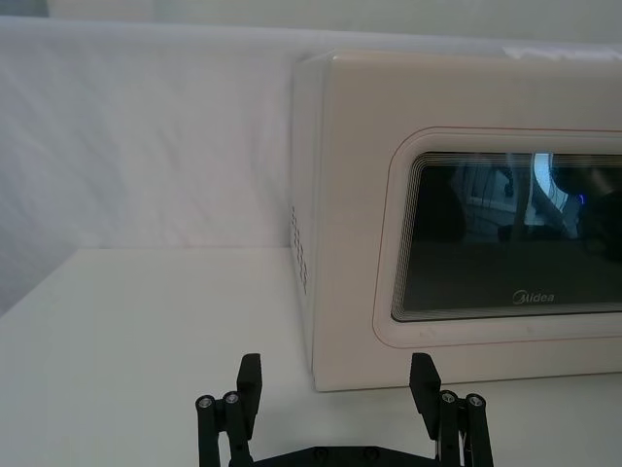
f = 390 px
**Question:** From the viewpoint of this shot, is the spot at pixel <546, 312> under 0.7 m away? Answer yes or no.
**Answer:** Yes.

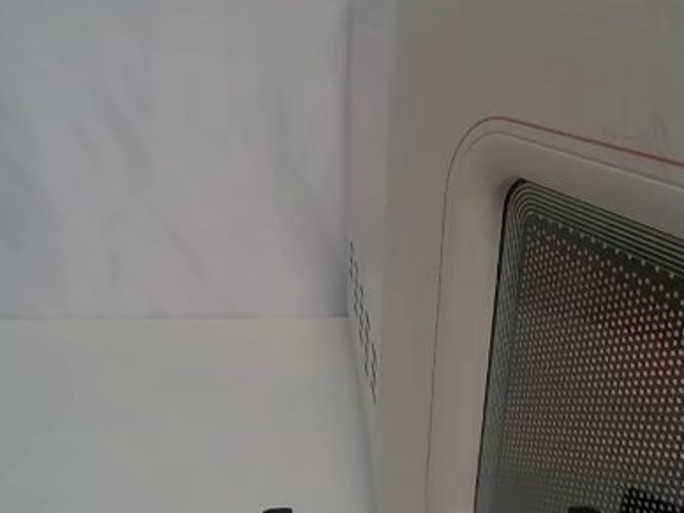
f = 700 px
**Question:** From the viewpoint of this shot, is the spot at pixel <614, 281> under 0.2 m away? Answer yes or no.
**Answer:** Yes.

